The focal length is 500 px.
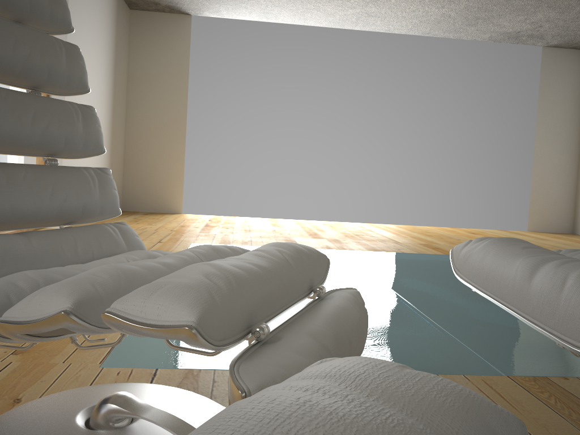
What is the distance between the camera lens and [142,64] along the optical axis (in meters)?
6.14

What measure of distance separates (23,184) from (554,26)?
249 inches

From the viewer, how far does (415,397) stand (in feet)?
0.69

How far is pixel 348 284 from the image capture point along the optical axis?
256 cm

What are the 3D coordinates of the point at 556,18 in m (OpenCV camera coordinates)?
(2.94, -2.02, 5.54)

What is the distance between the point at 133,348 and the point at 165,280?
0.96m

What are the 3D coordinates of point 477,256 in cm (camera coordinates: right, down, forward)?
(33, 9, 87)

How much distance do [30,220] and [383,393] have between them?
0.95m

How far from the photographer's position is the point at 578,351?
1.75 feet

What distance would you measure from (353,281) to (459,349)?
1.03 meters

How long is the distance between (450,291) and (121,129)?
15.3 feet

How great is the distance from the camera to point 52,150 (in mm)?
1103

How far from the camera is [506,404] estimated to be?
4.02ft

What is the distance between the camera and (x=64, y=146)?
1.12m

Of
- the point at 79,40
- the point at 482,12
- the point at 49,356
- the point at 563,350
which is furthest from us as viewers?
the point at 482,12

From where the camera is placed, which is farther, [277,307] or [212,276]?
[277,307]

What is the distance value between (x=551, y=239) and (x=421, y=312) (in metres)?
4.44

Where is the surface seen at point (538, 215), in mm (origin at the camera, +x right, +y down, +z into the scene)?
(3336, 175, 6728)

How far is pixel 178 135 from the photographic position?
622cm

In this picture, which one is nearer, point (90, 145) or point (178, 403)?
point (178, 403)

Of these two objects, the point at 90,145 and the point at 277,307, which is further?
the point at 90,145

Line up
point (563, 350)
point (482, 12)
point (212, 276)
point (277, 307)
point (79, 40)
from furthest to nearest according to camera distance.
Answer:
point (482, 12)
point (79, 40)
point (563, 350)
point (277, 307)
point (212, 276)

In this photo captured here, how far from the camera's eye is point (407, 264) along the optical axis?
10.9 ft
